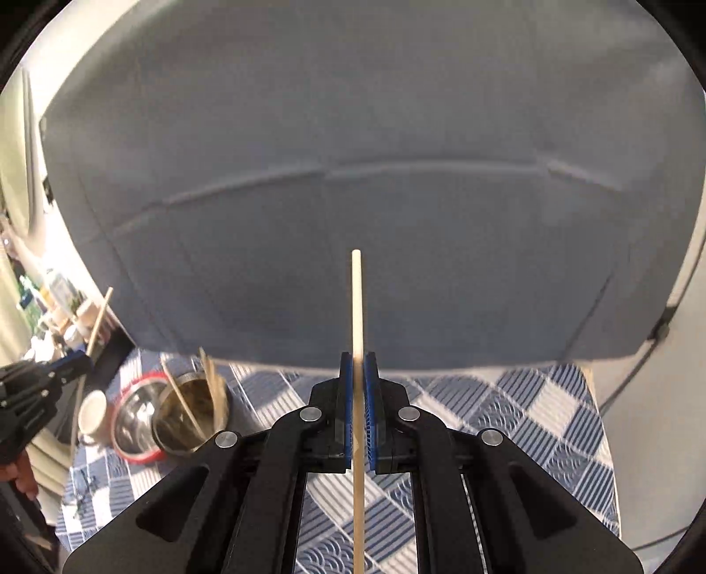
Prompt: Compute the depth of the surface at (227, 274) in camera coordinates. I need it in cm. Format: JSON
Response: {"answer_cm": 32.4}

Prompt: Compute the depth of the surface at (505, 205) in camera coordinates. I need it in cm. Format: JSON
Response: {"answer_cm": 22.2}

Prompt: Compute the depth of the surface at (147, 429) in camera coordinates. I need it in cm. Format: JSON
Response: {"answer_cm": 34.2}

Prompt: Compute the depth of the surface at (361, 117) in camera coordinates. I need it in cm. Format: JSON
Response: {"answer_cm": 19.5}

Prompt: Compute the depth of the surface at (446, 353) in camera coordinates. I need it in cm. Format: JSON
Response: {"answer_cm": 37.0}

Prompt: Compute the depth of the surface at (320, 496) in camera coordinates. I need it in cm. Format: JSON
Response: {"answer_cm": 27.9}

